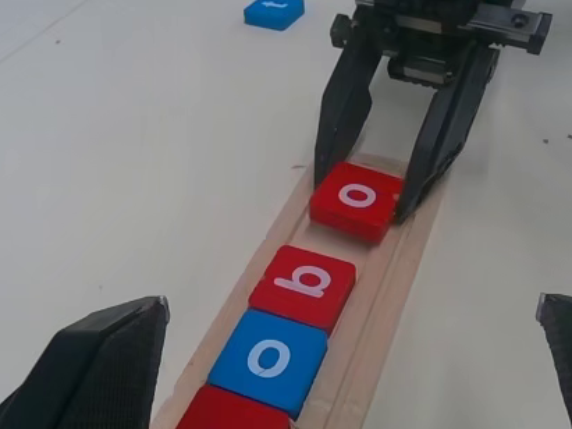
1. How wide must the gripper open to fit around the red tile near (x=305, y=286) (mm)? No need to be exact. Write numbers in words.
Thirty-one millimetres
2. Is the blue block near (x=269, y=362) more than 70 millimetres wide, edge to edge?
No
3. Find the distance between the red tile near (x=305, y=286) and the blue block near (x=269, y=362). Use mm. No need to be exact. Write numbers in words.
Thirty-three millimetres
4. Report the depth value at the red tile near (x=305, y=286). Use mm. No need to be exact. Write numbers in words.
One hundred ninety-four millimetres
